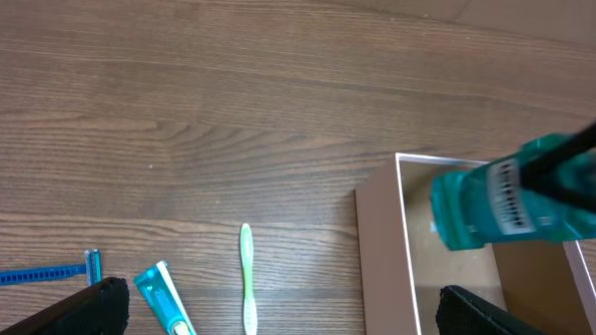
Tell me the sideways offset of the toothbrush at <250, 317> relative to the end effector. Report lengths in metres.
left: 0.030
How far is the fingertip position from the green packet in metres?
0.265
my fingertips and the blue razor at <56, 272>: how far apart in metres?
0.311
What depth does the camera see the toothbrush at <250, 317> at in metres?
0.323
How much higher or lower than the tool line is the toothbrush at <250, 317>, as seen by the wrist camera in metres?
down: 0.192
